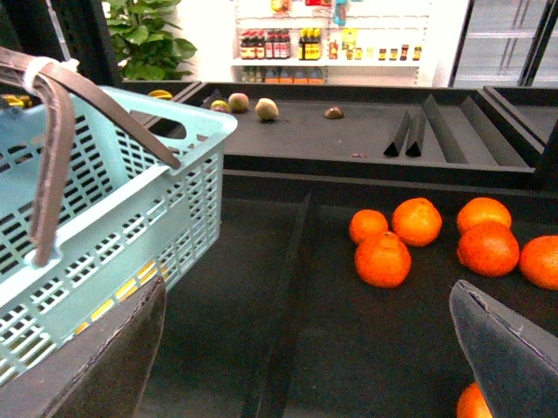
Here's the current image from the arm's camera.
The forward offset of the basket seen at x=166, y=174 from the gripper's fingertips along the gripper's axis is 0.221 meters.
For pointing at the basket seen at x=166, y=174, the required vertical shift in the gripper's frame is down.
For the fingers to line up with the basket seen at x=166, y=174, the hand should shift 0.114 meters left.
